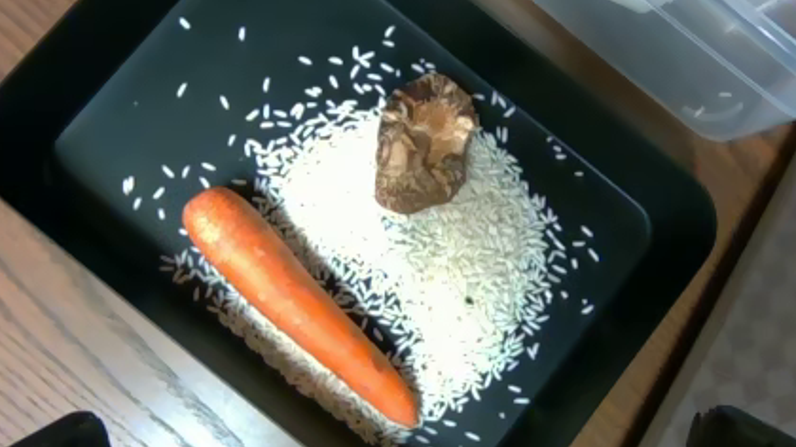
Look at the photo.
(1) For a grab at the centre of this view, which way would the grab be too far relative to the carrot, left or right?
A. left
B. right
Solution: B
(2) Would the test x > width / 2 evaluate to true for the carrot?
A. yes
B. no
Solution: B
